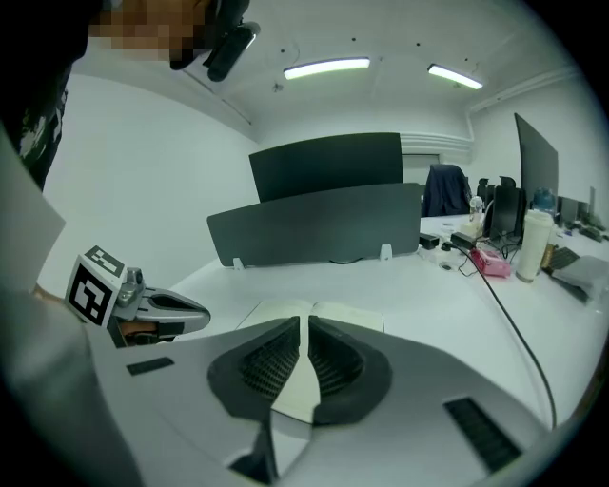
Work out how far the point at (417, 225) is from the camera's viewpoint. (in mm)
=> About 397 mm.
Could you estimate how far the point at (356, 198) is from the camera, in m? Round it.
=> It's 0.41 m away.
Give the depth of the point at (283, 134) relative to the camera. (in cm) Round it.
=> About 268 cm from the camera.
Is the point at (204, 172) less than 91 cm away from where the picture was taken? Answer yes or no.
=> no
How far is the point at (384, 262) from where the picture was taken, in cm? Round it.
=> The camera is 45 cm from the point at (384, 262).
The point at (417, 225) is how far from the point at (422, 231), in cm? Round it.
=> Best guess: 32 cm.
